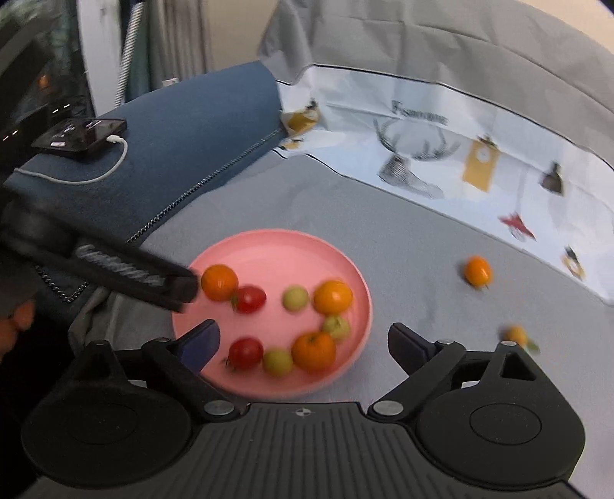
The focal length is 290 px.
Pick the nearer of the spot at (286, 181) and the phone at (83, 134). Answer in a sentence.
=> Between the spot at (286, 181) and the phone at (83, 134), the one more in the foreground is the phone at (83, 134).
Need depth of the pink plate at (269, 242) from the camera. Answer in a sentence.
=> The distance from the camera to the pink plate at (269, 242) is 34.4 cm.
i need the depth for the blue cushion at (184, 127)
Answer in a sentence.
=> As far as I can tell, the blue cushion at (184, 127) is 34.8 cm from the camera.
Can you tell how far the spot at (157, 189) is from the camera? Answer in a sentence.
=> The spot at (157, 189) lies at roughly 33.0 cm from the camera.
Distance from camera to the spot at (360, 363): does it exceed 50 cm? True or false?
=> False.
